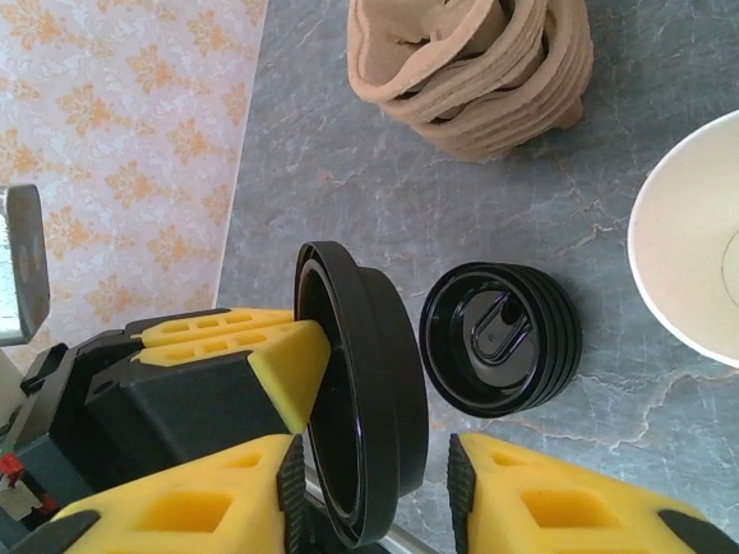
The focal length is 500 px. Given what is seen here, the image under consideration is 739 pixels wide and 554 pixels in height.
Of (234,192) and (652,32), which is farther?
(234,192)

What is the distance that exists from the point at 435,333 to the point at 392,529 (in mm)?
174

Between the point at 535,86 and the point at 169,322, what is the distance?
8.02 inches

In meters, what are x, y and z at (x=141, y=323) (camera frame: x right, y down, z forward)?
(-0.089, 0.018, 0.194)

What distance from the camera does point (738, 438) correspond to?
0.24 metres

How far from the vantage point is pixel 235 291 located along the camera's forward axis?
0.59 metres

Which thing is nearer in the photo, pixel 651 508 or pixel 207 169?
pixel 651 508

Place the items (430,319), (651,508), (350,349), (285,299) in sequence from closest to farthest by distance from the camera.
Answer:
(651,508)
(350,349)
(430,319)
(285,299)

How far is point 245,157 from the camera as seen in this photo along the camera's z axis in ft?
1.99

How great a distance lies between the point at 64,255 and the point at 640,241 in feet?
1.95

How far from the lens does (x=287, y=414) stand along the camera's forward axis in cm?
16.2

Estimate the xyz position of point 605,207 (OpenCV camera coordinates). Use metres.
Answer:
(0.143, -0.042, 0.299)

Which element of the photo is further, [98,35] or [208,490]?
[98,35]

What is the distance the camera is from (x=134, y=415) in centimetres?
14.6

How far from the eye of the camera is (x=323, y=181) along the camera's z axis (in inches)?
19.40

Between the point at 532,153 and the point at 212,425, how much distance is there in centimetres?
27.6

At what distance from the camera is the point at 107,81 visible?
57.4cm

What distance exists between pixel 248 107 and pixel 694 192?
53.2 cm

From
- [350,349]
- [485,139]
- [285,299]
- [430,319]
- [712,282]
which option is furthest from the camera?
[285,299]

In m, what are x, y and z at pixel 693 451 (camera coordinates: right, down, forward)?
(0.168, 0.090, 0.257)

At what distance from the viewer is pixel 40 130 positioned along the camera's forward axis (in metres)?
0.54

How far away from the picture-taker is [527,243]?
0.33 meters

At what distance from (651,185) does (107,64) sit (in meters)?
0.60
